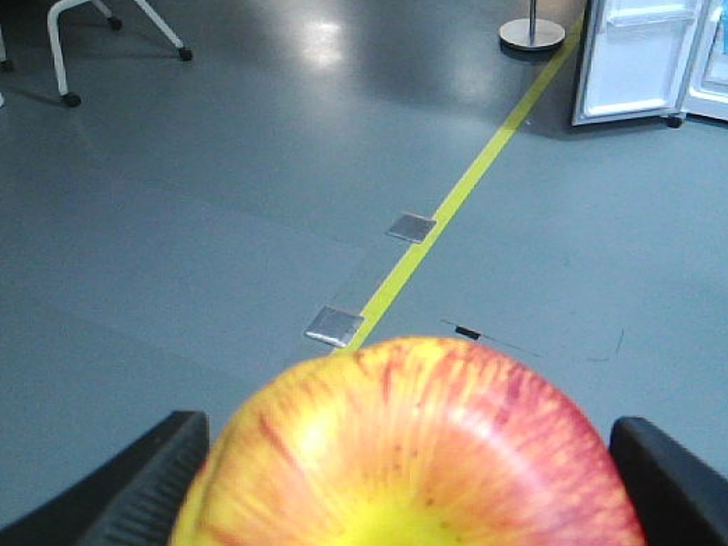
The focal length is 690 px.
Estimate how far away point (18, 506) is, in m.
1.42
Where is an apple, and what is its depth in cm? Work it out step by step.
Location: (409, 495)
Opposite edges: (187, 493), (625, 493)
Size in pixels = 625 - 187 = 438 px
Physical size ≈ 6.1 cm
Depth = focal length * physical size / size in pixels = 690 * 6.1 / 438 = 9.6 cm
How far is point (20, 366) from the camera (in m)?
1.69
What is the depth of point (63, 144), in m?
2.42
